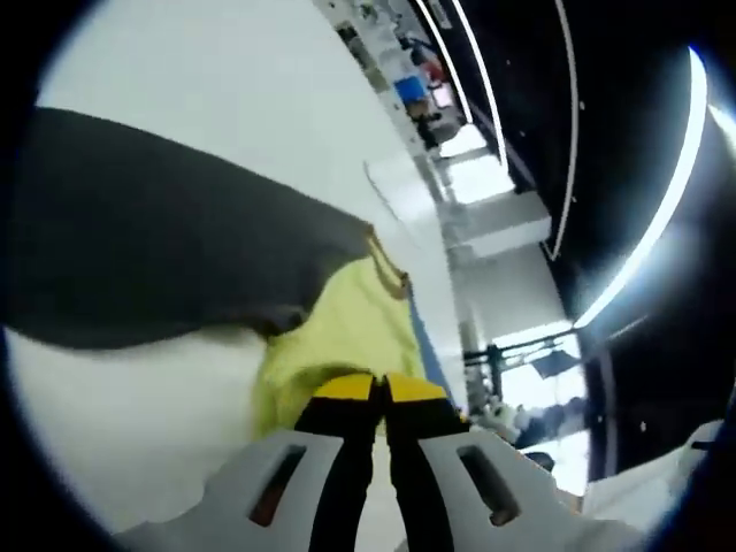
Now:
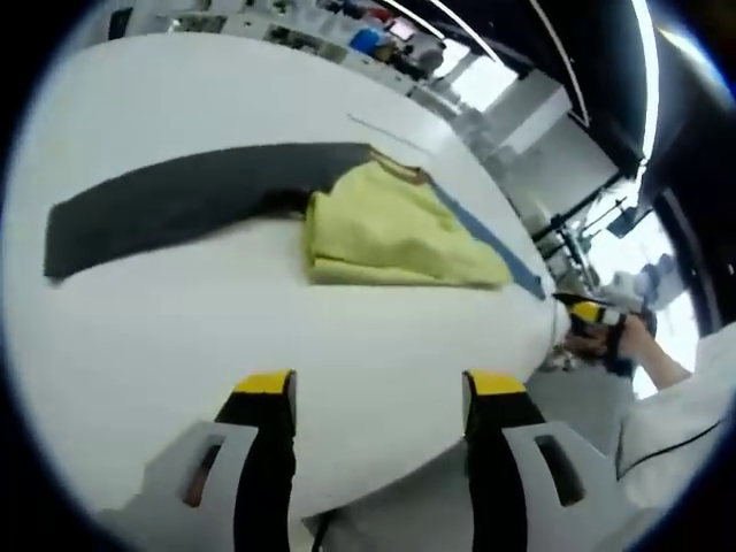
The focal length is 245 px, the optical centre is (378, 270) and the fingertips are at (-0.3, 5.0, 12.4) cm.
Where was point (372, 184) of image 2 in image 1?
[357, 291]
